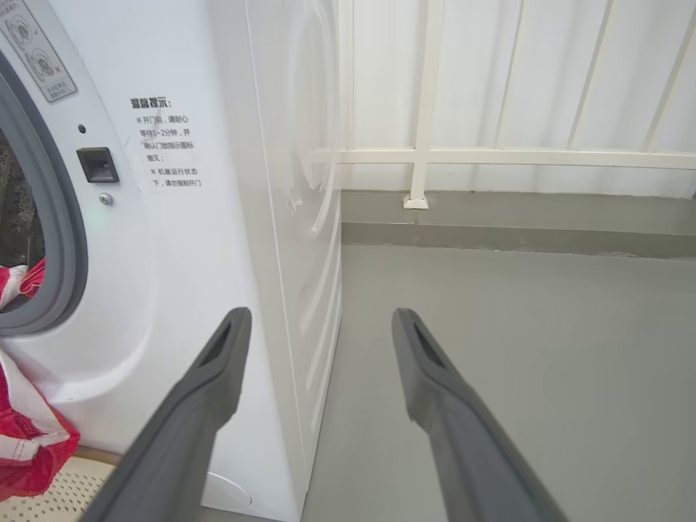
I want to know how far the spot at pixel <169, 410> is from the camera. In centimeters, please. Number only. 6.7
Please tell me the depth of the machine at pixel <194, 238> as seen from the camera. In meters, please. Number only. 0.216
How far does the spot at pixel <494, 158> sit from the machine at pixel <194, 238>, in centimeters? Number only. 108.5
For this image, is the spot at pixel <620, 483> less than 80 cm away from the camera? yes
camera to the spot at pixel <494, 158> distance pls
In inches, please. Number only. 44.1
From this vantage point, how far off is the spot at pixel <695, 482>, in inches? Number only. 20.2
